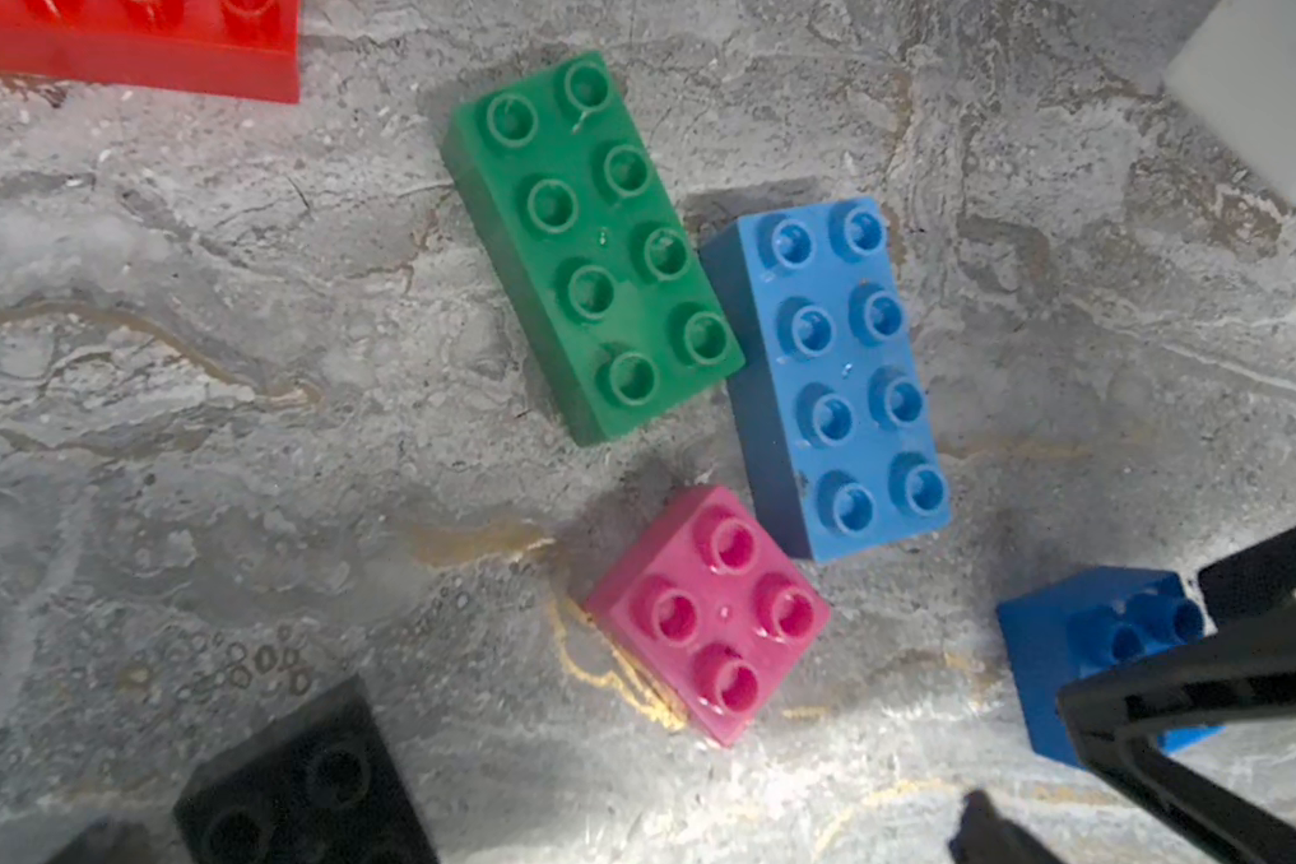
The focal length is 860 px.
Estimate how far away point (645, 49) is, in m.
0.186
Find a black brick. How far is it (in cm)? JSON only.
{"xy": [306, 846], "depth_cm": 12.8}
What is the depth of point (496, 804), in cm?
15.8
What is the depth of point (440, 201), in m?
0.170
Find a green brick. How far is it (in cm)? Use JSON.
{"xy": [590, 250], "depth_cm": 15.7}
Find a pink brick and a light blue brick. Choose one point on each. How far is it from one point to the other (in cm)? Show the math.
Pink brick: at (711, 613), depth ≈ 15.3 cm
Light blue brick: at (835, 375), depth ≈ 16.7 cm
Gap in the image plane ≈ 4.8 cm
Depth gap = 16.7 - 15.3 = 1.4 cm
Straight-line distance = sqrt(gap in the image plane^2 + depth gap^2) = sqrt(4.8^2 + 1.4^2) = 5.0 cm
